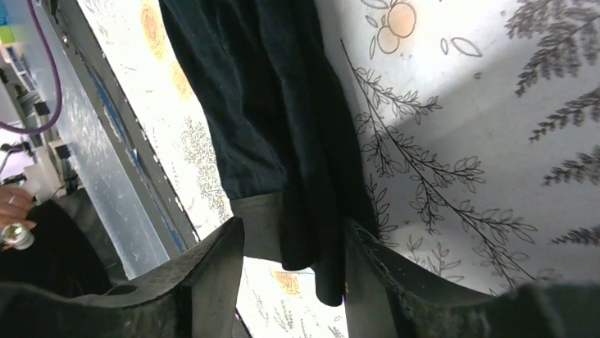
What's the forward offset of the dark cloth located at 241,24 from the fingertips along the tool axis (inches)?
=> 1.8 inches in the pointing direction.
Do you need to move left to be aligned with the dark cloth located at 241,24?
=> yes
